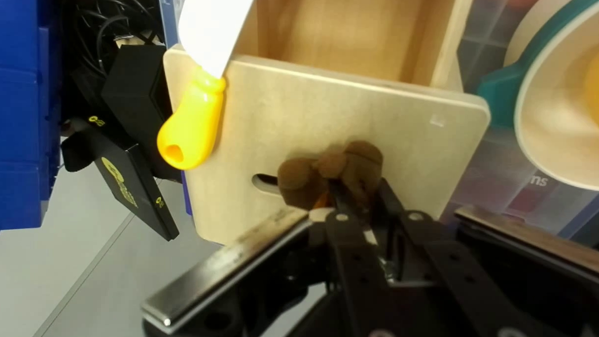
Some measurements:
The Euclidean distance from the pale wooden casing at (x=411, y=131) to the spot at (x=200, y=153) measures 10.2 centimetres.
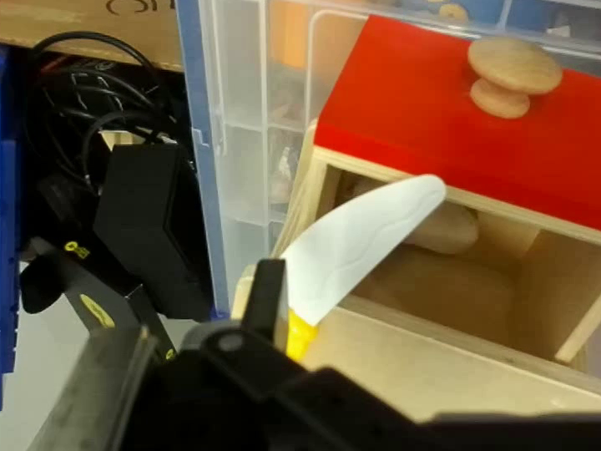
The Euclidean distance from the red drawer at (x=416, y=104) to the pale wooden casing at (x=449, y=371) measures 10.1 centimetres.
